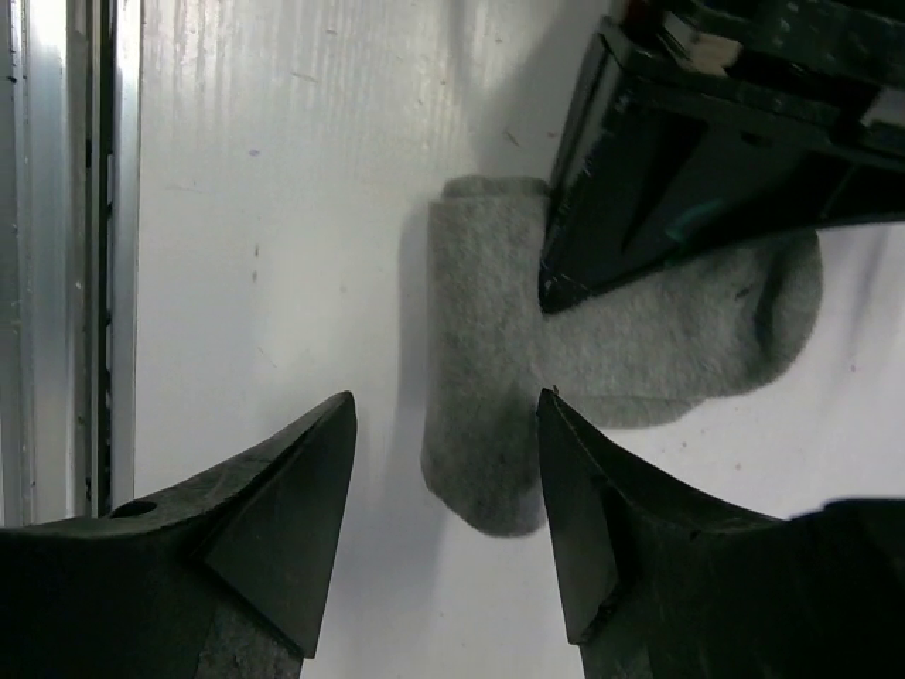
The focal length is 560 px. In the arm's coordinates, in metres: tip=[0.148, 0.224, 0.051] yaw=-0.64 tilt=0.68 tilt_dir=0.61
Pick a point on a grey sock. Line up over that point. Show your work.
Grey sock: pixel (714, 326)
Going straight down, the gripper lands at: (424, 370)
Gap right in the picture ~ 0.117 m
Gap up in the picture ~ 0.006 m
Picture right, in the arm's axes = (cos(yaw), sin(yaw)) = (cos(-0.64), sin(-0.64)) = (0.802, -0.597)
Picture up, in the arm's axes = (-sin(yaw), cos(yaw)) = (0.597, 0.802)
Move = gap right * picture right + gap up * picture up = 0.117 * (0.802, -0.597) + 0.006 * (0.597, 0.802) = (0.097, -0.065) m
Target = tip + move = (0.148, 0.224) + (0.097, -0.065) = (0.245, 0.159) m
Distance to move = sqrt(0.097**2 + (-0.065)**2) = 0.117 m
Lined up before moving (within 0.02 m)? 0.117 >= 0.02, so no
